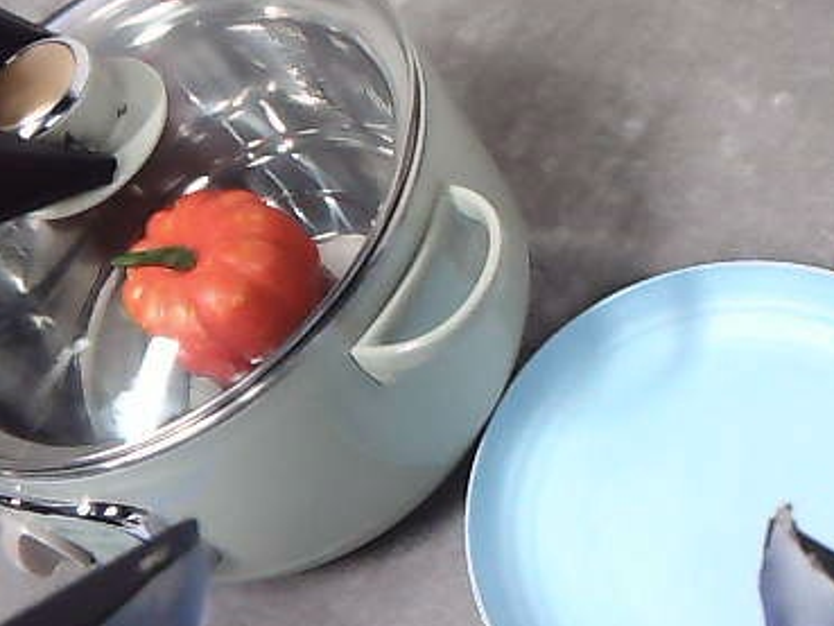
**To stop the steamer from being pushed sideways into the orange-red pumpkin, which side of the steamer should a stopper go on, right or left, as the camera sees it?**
left

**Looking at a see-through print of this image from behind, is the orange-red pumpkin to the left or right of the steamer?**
right

